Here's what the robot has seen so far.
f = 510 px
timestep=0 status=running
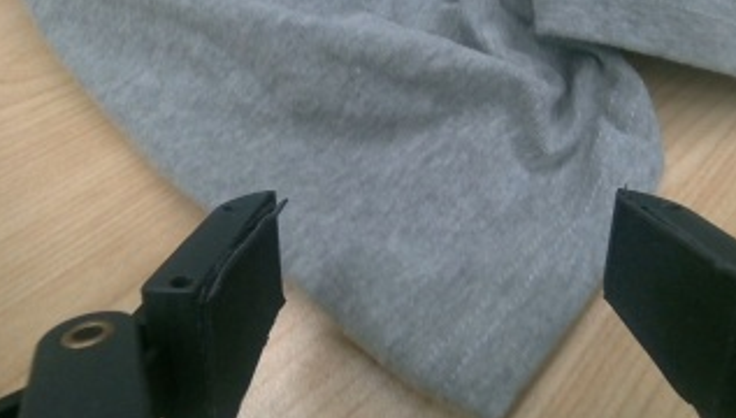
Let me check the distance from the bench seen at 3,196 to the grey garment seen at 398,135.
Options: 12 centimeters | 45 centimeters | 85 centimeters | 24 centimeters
12 centimeters
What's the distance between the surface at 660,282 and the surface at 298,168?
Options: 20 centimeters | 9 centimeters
9 centimeters
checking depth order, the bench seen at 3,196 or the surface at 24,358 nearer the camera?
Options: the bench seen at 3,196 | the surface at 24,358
the surface at 24,358
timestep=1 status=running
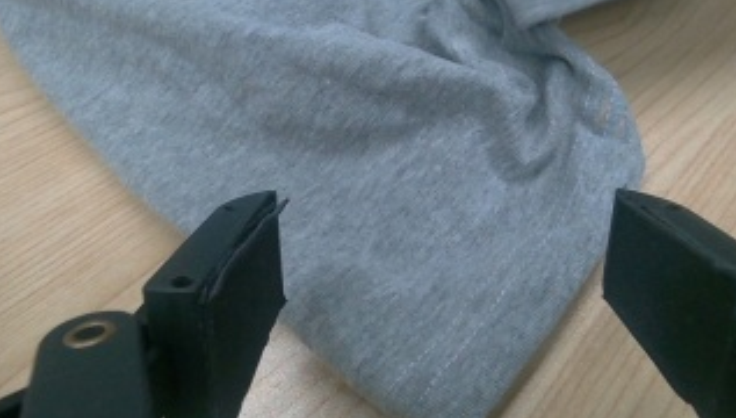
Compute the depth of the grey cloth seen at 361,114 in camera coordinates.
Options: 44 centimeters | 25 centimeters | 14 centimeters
14 centimeters
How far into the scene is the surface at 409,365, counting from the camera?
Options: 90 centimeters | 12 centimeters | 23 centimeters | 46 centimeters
12 centimeters
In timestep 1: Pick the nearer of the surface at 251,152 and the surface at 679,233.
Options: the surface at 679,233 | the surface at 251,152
the surface at 679,233
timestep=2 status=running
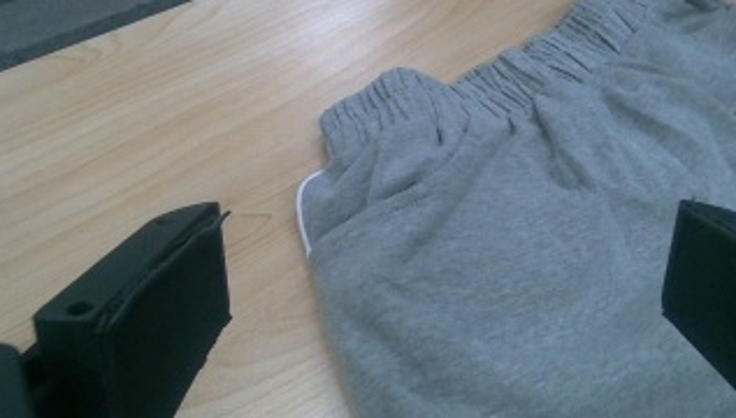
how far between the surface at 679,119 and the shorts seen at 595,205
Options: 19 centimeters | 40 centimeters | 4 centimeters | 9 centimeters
9 centimeters
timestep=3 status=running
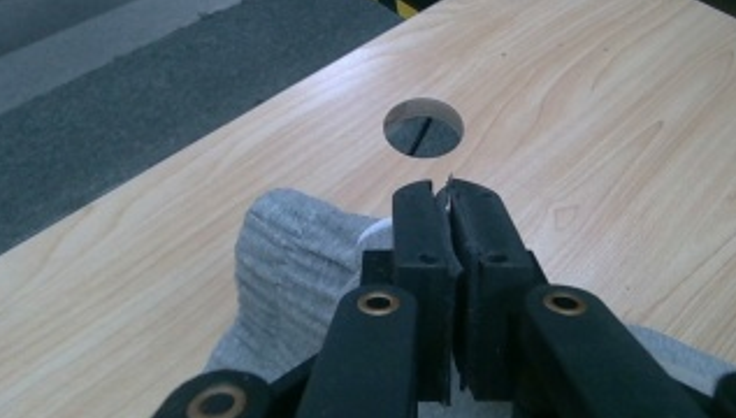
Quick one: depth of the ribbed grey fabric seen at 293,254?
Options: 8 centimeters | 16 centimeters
16 centimeters
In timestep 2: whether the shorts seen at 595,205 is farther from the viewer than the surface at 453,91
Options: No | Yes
No
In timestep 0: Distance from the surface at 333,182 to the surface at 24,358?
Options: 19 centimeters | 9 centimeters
9 centimeters
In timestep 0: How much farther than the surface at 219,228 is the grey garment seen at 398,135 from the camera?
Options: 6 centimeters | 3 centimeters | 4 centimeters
6 centimeters
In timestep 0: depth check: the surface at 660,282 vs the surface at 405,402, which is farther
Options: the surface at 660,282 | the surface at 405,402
the surface at 405,402
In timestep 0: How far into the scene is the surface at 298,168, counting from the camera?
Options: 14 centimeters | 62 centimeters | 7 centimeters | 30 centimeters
14 centimeters
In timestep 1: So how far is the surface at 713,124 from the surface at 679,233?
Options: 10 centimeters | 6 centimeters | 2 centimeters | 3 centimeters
10 centimeters
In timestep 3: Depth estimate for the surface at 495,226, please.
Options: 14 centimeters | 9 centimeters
9 centimeters
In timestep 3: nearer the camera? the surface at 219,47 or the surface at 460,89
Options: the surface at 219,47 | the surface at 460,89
the surface at 460,89
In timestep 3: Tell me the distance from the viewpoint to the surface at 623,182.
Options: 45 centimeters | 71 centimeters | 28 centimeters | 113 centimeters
28 centimeters
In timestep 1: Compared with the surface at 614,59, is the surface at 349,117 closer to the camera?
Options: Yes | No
Yes
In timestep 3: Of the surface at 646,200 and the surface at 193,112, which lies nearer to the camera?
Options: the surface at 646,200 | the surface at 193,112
the surface at 646,200
